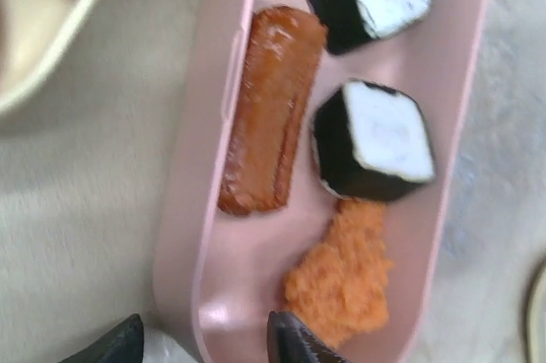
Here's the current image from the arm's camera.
What's the along-axis gap between the gripper tips and the tray at column 224, row 256? Report lengths in cm. The approach-axis offset between the TCP and the tray at column 224, row 256 is 3.2 cm.
what sideways move puts the gripper in line with the tray at column 224, row 256? Report lengths in cm. Laterally, the tray at column 224, row 256 lies away from the gripper tips by 0.4 cm right.
